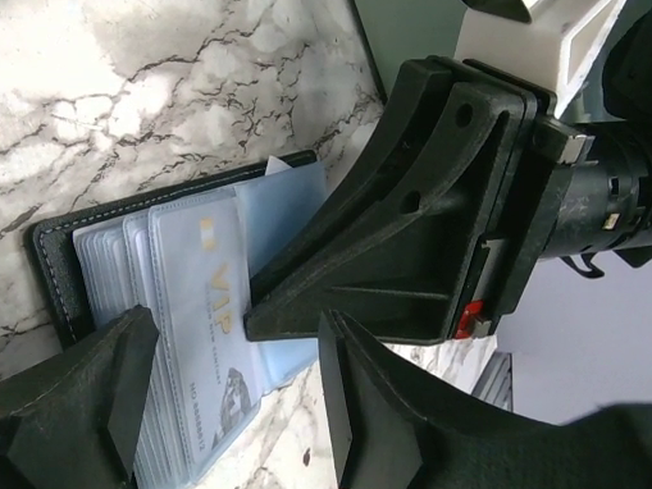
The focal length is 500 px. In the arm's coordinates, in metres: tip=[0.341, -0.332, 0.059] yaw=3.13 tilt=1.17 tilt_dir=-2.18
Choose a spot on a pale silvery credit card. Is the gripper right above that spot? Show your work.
Pale silvery credit card: at (208, 323)
Going straight down, the gripper lands at: (178, 316)
Gap right in the image ≈ 0.016 m
Gap up in the image ≈ -0.004 m
Image right, in the arm's axes = (cos(yaw), sin(yaw)) = (cos(3.13), sin(3.13)) = (-1.000, 0.012)
Image up, in the arm's axes = (-sin(yaw), cos(yaw)) = (-0.012, -1.000)
Move = gap right × image right + gap up × image up = 0.016 × (-1.000, 0.012) + (-0.004) × (-0.012, -1.000) = (-0.016, 0.004) m
Goal = tip + move = (0.341, -0.332) + (-0.016, 0.004) = (0.325, -0.328) m
Distance to move = √((-0.016)² + 0.004²) = 0.016 m
Lined up (within 0.02 m)? 0.016 < 0.02, so yes
